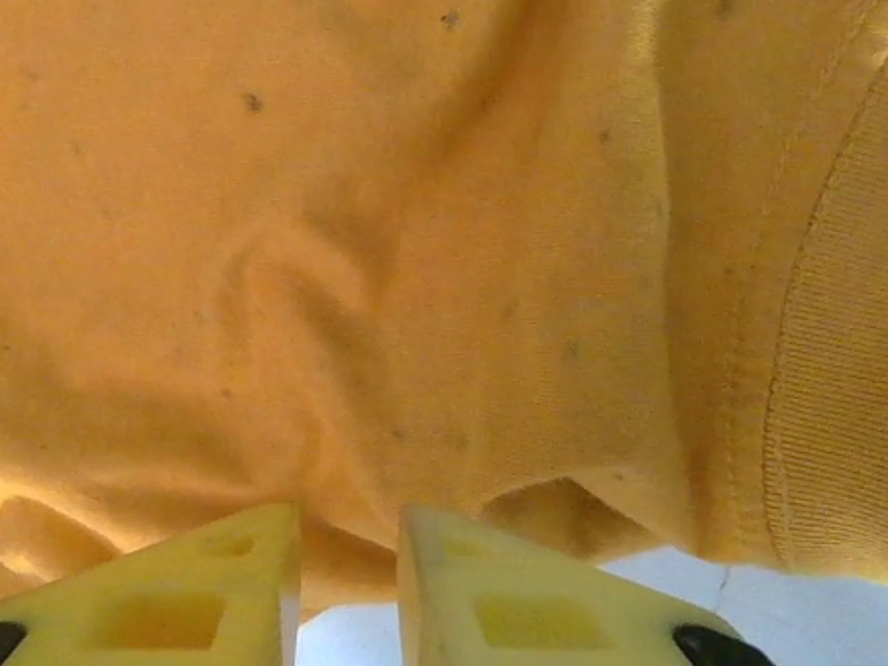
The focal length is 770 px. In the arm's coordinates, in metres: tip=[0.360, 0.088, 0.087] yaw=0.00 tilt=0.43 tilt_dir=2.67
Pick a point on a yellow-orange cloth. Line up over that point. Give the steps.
Yellow-orange cloth: at (199, 156)
Going straight down, the gripper lands at: (468, 361)
Gap right in the picture ≈ -0.064 m
Gap up in the picture ≈ 0.035 m
Picture right, in the arm's axes = (cos(yaw), sin(yaw)) = (cos(0.00), sin(0.00)) = (1.000, 0.000)
Picture up, in the arm's axes = (-sin(yaw), cos(yaw)) = (0.000, 1.000)
Move = gap right × picture right + gap up × picture up = -0.064 × (1.000, 0.000) + 0.035 × (0.000, 1.000) = (-0.064, 0.035) m
New position = tip + move = (0.360, 0.088) + (-0.064, 0.035) = (0.296, 0.123) m
Distance to move = √((-0.064)² + 0.035²) = 0.073 m
Lined up before the move (within 0.02 m)? 0.073 ≥ 0.02, so no
